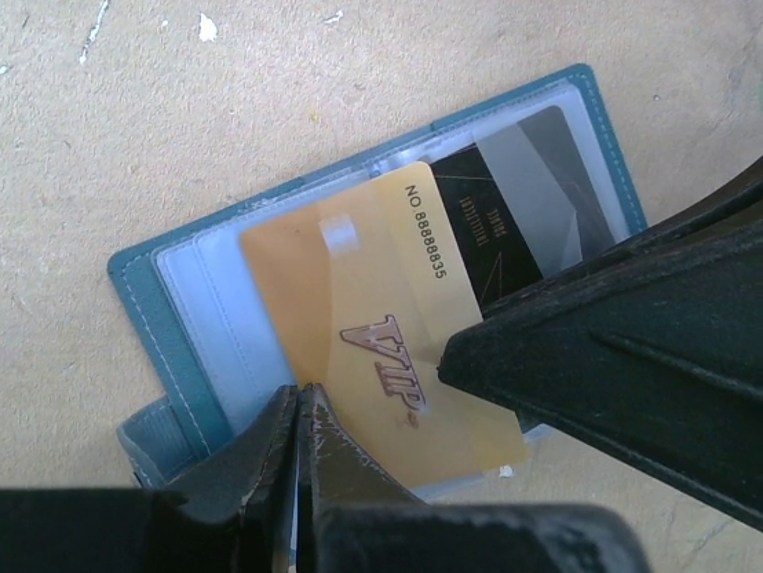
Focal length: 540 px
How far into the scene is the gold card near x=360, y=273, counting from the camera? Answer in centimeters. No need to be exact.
roughly 14 centimeters
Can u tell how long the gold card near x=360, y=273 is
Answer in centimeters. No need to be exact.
roughly 9 centimeters
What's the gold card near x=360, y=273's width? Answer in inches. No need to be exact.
roughly 2 inches
